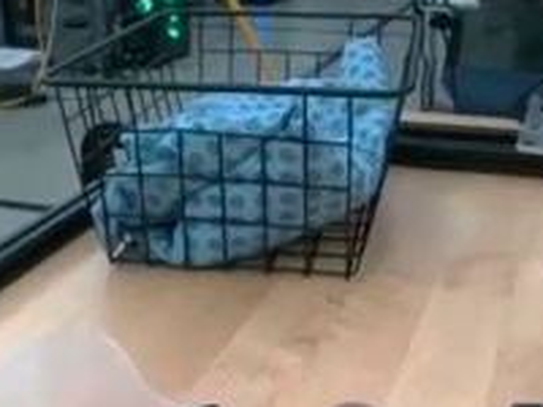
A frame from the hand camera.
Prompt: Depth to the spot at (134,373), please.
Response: Approx. 44.8 cm

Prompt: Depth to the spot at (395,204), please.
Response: Approx. 66.5 cm

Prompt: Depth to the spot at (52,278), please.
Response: Approx. 55.5 cm

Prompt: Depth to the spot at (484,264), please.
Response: Approx. 56.1 cm

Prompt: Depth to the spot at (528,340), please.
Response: Approx. 46.9 cm

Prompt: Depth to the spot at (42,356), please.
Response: Approx. 46.5 cm

